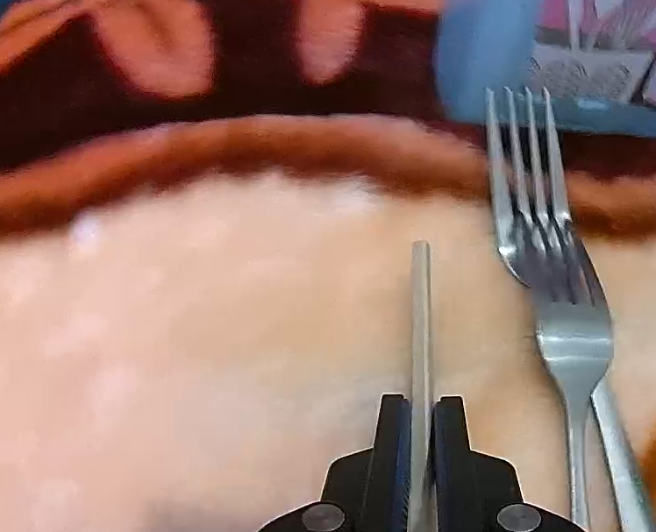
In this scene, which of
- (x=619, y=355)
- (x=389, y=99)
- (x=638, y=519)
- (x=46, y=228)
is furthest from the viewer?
(x=389, y=99)

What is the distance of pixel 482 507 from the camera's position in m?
0.078

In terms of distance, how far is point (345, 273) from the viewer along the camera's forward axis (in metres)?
0.147

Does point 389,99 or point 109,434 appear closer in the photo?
point 109,434

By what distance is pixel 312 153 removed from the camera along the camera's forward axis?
166 mm

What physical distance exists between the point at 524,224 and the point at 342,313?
5.9 centimetres

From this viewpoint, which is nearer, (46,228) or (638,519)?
(638,519)

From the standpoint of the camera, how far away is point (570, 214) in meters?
0.153

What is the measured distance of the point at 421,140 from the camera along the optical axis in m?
0.170

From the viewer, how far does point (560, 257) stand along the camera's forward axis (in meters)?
0.142

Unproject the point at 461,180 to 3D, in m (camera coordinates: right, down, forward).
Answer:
(0.041, -0.027, 0.162)

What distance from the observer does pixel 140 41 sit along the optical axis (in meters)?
0.199

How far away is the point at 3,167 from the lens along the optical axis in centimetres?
16.9

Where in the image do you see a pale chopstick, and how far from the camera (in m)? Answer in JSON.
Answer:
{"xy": [422, 312], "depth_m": 0.138}

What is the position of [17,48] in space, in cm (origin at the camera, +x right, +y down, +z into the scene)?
(-14.3, -9.4, 19.9)

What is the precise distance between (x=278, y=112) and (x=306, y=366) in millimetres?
90

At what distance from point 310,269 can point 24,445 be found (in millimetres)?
95

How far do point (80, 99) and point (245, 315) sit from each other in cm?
11.5
